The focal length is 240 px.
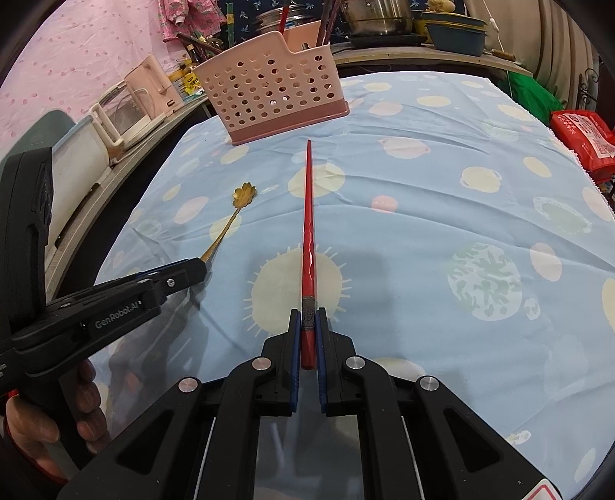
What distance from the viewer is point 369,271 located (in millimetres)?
138

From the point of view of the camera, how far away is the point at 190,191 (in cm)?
27.8

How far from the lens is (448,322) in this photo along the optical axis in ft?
0.348

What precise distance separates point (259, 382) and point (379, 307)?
3.12 inches

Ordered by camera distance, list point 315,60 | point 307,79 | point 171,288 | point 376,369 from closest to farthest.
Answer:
1. point 376,369
2. point 171,288
3. point 315,60
4. point 307,79

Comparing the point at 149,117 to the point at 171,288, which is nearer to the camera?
the point at 171,288

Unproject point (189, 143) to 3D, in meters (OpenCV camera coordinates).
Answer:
(-0.269, -0.258, 0.442)

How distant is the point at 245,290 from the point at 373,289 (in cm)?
8.5

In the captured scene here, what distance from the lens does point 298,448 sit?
0.091 m

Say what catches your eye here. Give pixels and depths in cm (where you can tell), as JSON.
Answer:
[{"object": "pink perforated utensil holder", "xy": [268, 92], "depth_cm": 25.8}, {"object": "spoon", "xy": [240, 202], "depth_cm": 21.8}, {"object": "red chopstick", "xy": [308, 215], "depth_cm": 17.3}, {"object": "red bag", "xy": [584, 134]}]

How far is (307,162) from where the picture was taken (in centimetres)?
22.1

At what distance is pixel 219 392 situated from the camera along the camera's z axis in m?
0.065

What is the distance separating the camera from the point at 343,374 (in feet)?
0.235

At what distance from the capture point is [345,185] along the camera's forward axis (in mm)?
189

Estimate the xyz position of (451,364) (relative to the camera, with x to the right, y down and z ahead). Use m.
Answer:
(0.070, 0.052, 0.094)

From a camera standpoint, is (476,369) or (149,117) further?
(149,117)

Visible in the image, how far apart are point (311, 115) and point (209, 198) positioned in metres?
0.175

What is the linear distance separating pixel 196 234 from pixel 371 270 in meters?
0.170
